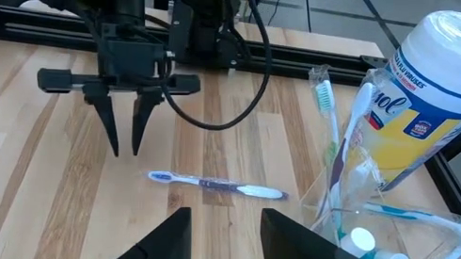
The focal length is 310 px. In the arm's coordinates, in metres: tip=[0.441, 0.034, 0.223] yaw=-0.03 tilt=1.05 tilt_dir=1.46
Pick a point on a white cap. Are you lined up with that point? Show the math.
White cap: at (357, 242)
Going straight down, the gripper lands: below the picture
Offset right in the picture ≈ 0.154 m
Offset up in the picture ≈ 0.067 m
Picture right, in the arm's axes = (cos(yaw), sin(yaw)) = (cos(-0.03), sin(-0.03)) = (1.000, -0.030)
Picture up, in the arm's axes = (-sin(yaw), cos(yaw)) = (0.030, 1.000)
Move = offset right × picture right + offset up × picture up = 0.154 × (1.000, -0.030) + 0.067 × (0.030, 1.000) = (0.156, 0.062) m
Target = tip + move = (0.441, 0.034) + (0.156, 0.062) = (0.597, 0.096) m
Length of the move = √(0.156² + 0.062²) = 0.168 m
Lined up (within 0.02 m)? 0.168 ≥ 0.02, so no
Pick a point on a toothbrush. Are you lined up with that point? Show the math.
Toothbrush: at (161, 176)
Going straight down, the gripper lands: below the picture
Offset right in the picture ≈ -0.028 m
Offset up in the picture ≈ 0.185 m
Picture right, in the arm's axes = (cos(yaw), sin(yaw)) = (cos(-0.03), sin(-0.03)) = (1.000, -0.030)
Picture up, in the arm's axes = (-sin(yaw), cos(yaw)) = (0.030, 1.000)
Move = offset right × picture right + offset up × picture up = -0.028 × (1.000, -0.030) + 0.185 × (0.030, 1.000) = (-0.022, 0.186) m
Target = tip + move = (0.441, 0.034) + (-0.022, 0.186) = (0.419, 0.220) m
Length of the move = √((-0.022)² + 0.186²) = 0.187 m
Lined up (within 0.02 m)? 0.187 ≥ 0.02, so no
